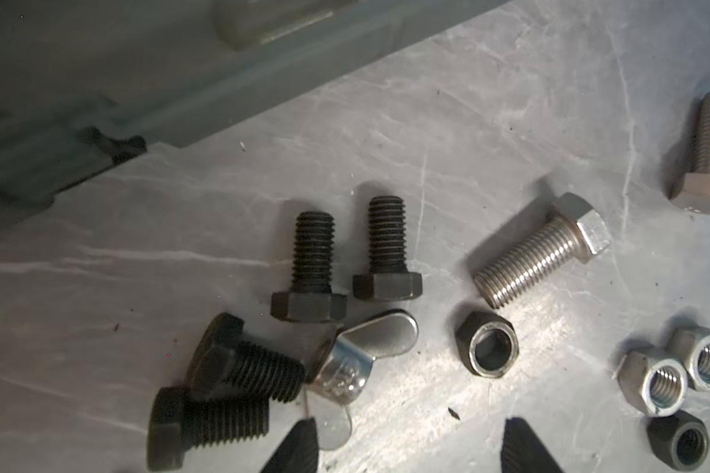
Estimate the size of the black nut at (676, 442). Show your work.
Real span ≈ 2.4 cm
Edge pixels: (652, 450), (707, 433)
Span in the image = sqrt((707 - 652)^2 + (450 - 433)^2) = 58 px
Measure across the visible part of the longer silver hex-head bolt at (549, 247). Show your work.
Real span ≈ 5.0 cm
Edge pixels: (483, 298), (596, 212)
Span in the image = sqrt((596 - 483)^2 + (298 - 212)^2) = 142 px
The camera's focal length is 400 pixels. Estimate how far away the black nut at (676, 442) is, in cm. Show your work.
Distance = focal length * real span / span in the image = 400 * 2.4 / 58 = 16.6 cm
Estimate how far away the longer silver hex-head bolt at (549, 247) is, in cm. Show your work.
Distance = focal length * real span / span in the image = 400 * 5.0 / 142 = 14.1 cm
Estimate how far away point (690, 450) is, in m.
0.173
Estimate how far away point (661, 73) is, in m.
0.178
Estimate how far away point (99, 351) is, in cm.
13.0
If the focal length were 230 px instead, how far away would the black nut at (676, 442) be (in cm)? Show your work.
Distance = focal length * real span / span in the image = 230 * 2.4 / 58 = 9.5 cm
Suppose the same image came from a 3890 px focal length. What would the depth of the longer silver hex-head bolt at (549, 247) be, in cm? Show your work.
Distance = focal length * real span / span in the image = 3890 * 5.0 / 142 = 137.0 cm
